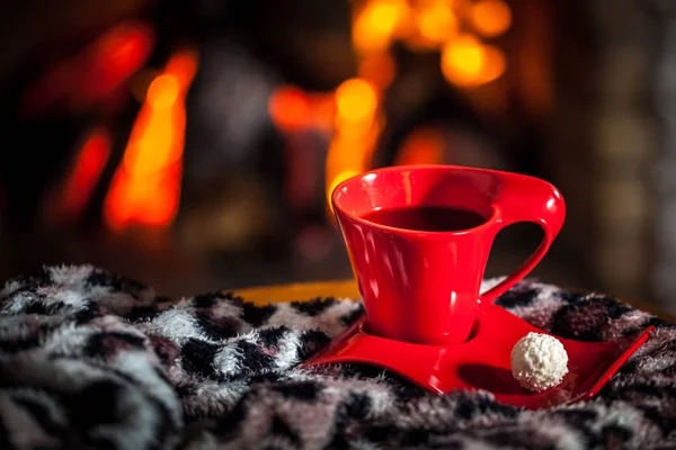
### I'm about to grab the white chocolate truffle. How wide is it (m)? Roughly is fine. Reply in plain English.
The true width of the white chocolate truffle is 0.03 m.

### I'm curious how wide the red cup is. Use m. Roughly is fine. Reply in plain English.
The red cup measures 0.11 m across.

### More than 0.021 m wide: is that true of the red mug handle? (yes/no)
Yes.

### Distance of the red mug handle at (526, 209) relative to the red saucer at (486, 359) (m)? Roughly is fine. Reply in plain English.
Taking depth into account, the red saucer at (486, 359) and the red mug handle at (526, 209) are 0.08 m apart.

